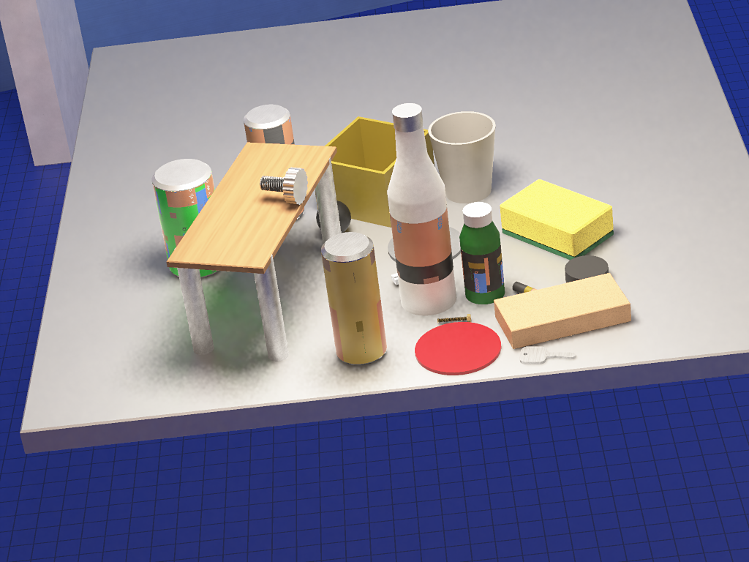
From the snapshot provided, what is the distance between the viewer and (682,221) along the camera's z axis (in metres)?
2.186

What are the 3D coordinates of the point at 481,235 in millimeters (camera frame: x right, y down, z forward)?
(112, -47, 2050)

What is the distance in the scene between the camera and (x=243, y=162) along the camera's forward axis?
84.69 inches

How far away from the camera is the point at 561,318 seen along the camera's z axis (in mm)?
2014

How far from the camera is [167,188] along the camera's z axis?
84.01 inches

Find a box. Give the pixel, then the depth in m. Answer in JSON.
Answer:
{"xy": [562, 310], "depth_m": 2.026}

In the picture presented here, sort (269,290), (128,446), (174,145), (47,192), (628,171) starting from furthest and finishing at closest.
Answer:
(47,192), (128,446), (174,145), (628,171), (269,290)

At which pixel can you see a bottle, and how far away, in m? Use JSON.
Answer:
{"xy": [419, 220], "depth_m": 2.023}

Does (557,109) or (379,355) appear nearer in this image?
(379,355)

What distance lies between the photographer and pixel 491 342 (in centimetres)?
202.5

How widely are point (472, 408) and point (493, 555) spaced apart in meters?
0.393

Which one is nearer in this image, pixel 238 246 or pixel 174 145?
pixel 238 246

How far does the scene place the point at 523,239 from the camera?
2.185m

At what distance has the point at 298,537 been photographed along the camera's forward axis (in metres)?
3.229

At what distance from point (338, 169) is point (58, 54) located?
2.257m

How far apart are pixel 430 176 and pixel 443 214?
47 mm

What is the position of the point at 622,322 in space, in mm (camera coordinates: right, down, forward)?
(256, 43, 2034)

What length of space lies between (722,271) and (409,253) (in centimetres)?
33.8

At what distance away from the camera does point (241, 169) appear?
2138 millimetres
